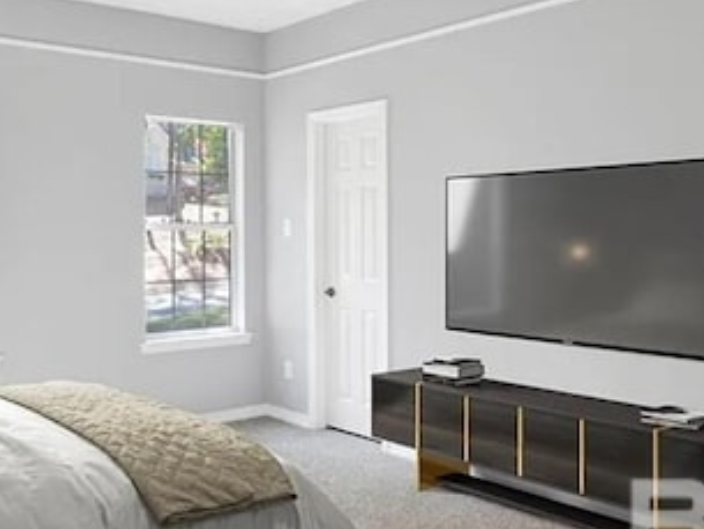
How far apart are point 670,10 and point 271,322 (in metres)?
3.13

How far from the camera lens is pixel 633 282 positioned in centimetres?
381

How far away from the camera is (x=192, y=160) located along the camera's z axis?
556 centimetres

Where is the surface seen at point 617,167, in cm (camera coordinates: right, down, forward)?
(110, -41, 386)

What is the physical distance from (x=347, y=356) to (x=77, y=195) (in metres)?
1.87

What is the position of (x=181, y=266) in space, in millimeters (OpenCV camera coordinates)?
(-1075, 13, 5519)

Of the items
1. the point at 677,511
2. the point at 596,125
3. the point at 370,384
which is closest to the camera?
the point at 677,511

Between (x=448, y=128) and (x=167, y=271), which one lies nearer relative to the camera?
(x=448, y=128)

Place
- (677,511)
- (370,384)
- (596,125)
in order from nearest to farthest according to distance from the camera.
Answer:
(677,511)
(596,125)
(370,384)

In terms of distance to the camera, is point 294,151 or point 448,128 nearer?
point 448,128

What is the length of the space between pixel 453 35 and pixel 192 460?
2.84 m

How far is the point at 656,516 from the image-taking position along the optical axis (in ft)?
11.1

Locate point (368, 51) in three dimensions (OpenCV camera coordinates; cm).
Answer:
(9, -121, 504)

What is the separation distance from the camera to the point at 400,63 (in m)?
4.86

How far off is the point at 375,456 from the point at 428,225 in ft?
4.20

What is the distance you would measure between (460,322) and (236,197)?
1.92 meters

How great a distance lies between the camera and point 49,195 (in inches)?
189

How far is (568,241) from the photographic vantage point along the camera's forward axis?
13.2 feet

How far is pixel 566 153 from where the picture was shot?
4092 millimetres

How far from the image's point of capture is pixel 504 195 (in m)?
4.30

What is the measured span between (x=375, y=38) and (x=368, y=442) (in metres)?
2.30

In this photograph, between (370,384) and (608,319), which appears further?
(370,384)

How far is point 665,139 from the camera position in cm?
375
